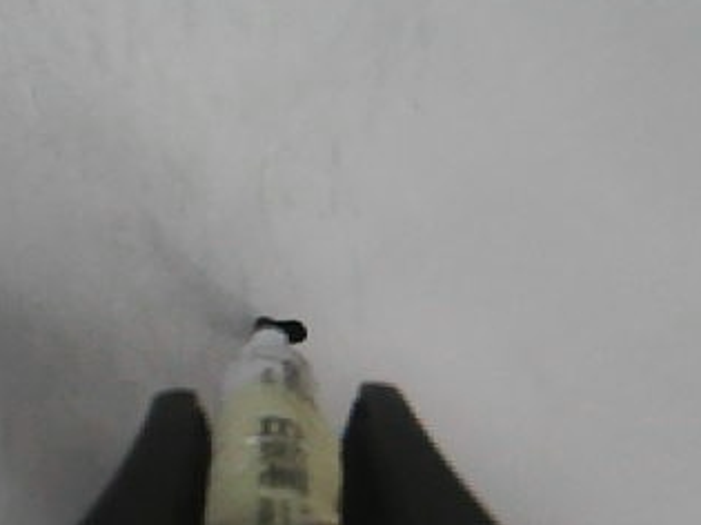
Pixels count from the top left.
Distance from pixel (121, 183) to pixel (330, 448) (centimeters)? Digits only.
9.4
Which is closer to where the photo was taken from, pixel (199, 343) or pixel (346, 439)?
pixel (346, 439)
Give me the depth of pixel (653, 10). Use centimeters. Digits only.
16.5
Need the farther of pixel (116, 350) and pixel (330, 448) from the camera.
pixel (116, 350)
Estimate how far pixel (116, 350) lies from pixel (199, 343) in the physical scene. Use centimeters. Digits only.
1.7
distance camera pixel (121, 183)
Use centimeters. Digits only.
19.9
